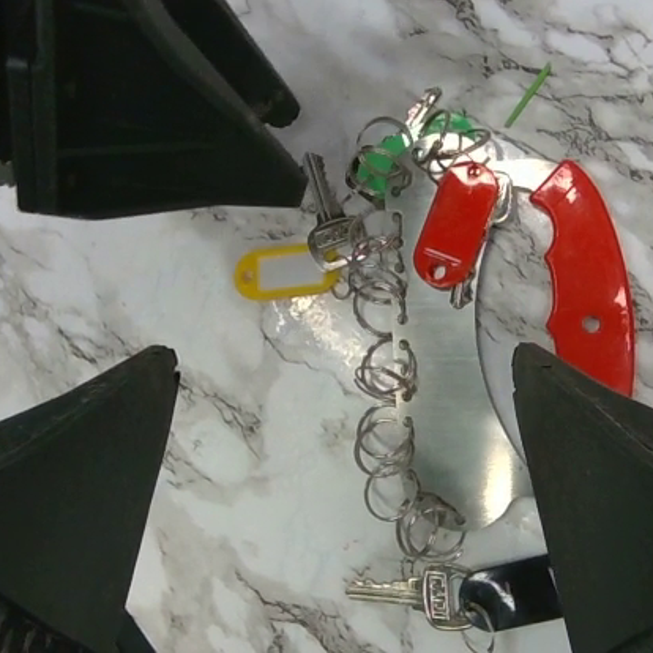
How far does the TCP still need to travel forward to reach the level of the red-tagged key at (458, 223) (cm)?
Roughly 8 cm ahead of the tips.
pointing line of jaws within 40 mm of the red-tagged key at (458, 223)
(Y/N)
N
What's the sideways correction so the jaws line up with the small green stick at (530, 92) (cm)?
7 cm to the right, more or less.
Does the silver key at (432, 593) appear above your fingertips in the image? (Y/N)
N.
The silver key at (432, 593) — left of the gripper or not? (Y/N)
N
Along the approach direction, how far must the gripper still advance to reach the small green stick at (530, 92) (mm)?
123 mm or so.
